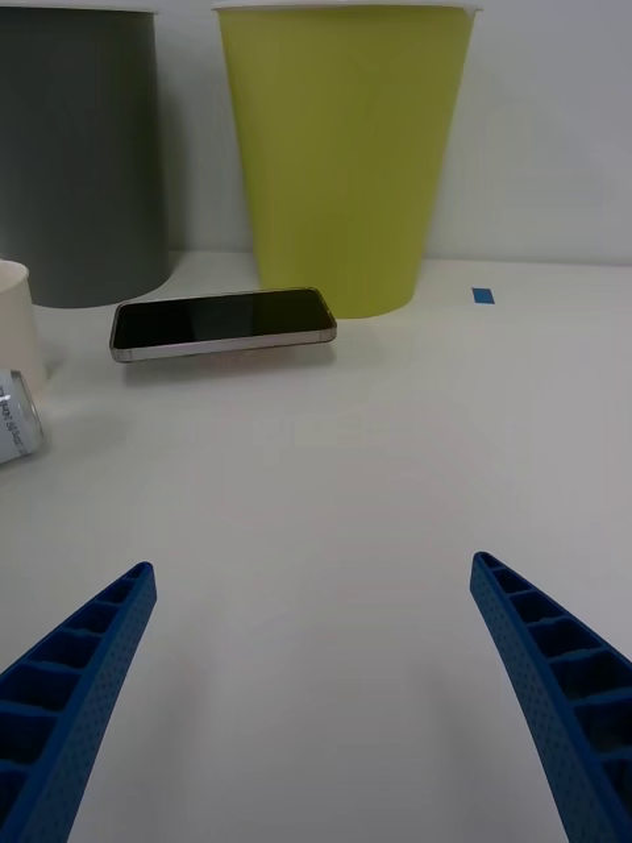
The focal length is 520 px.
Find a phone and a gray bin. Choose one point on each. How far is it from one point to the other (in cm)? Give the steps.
Phone: pixel (306, 314), depth: about 39.6 cm
Gray bin: pixel (82, 189), depth: about 43.5 cm
Difference in the image plane: about 22.3 cm
Depth difference = 43.5 - 39.6 = 3.9 cm
Distance = sqrt(difference in the image plane^2 + depth difference^2) = sqrt(22.3^2 + 3.9^2) = 22.6 cm
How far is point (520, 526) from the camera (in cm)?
27.5
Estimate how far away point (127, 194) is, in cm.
46.1
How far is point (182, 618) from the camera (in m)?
0.231
